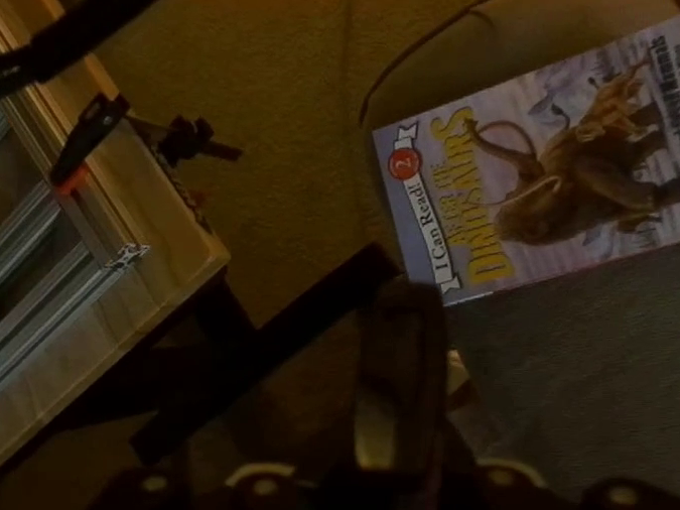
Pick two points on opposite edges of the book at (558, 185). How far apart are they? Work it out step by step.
True span ≈ 15.3 cm
Opposite edges: (528, 73), (581, 268)
Apparent span = sqrt((581 - 528)^2 + (268 - 73)^2) = 202 px
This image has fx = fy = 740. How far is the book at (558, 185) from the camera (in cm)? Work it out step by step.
Depth = focal length * true span / apparent span = 740 * 15.3 / 202 = 56.0 cm
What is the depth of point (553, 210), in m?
0.553
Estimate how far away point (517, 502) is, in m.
0.113
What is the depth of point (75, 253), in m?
0.692
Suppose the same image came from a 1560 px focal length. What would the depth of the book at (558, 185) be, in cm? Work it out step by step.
Depth = focal length * true span / apparent span = 1560 * 15.3 / 202 = 118.2 cm
